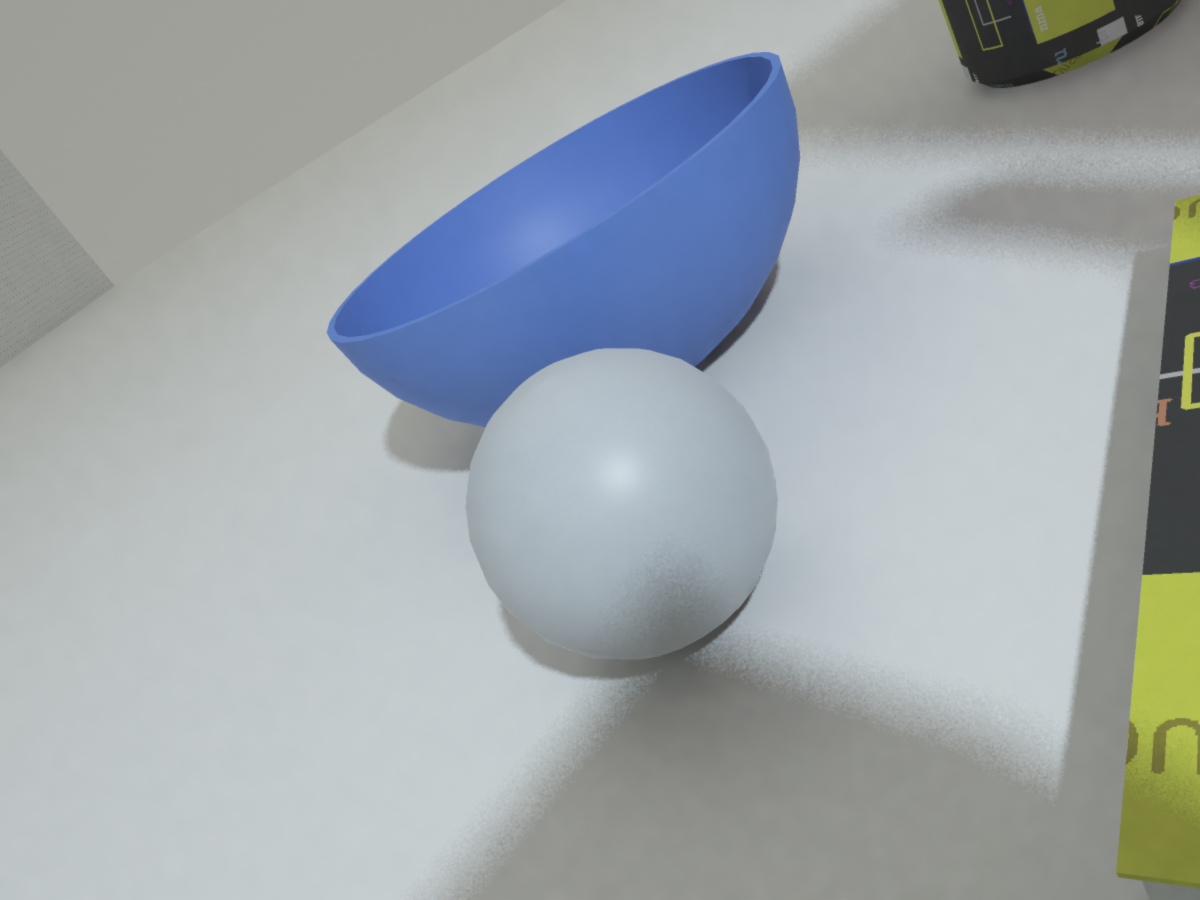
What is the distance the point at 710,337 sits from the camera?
0.983ft

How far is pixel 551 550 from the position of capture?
0.176 meters

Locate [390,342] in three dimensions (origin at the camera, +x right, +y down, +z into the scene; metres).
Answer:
(-0.062, -0.032, 0.280)

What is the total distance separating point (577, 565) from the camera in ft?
0.575

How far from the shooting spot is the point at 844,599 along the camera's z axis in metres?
0.196

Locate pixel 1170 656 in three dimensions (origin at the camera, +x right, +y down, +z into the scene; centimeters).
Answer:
(7.8, 2.8, 12.9)

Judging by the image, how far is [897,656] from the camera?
0.578 feet

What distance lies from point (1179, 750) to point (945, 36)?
47.6cm

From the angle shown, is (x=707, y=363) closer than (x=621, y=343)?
No

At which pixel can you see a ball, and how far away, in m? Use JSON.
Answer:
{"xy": [621, 503], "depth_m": 0.172}

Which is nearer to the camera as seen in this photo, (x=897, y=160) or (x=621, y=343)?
(x=621, y=343)

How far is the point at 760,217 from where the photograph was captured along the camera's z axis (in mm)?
280

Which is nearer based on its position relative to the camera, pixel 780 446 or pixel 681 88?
pixel 780 446

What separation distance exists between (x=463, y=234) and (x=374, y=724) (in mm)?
230

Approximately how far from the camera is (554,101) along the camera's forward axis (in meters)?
1.216

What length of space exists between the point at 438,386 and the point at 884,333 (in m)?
0.134

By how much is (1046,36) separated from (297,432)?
412 millimetres

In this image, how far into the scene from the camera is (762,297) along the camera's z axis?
1.136 feet
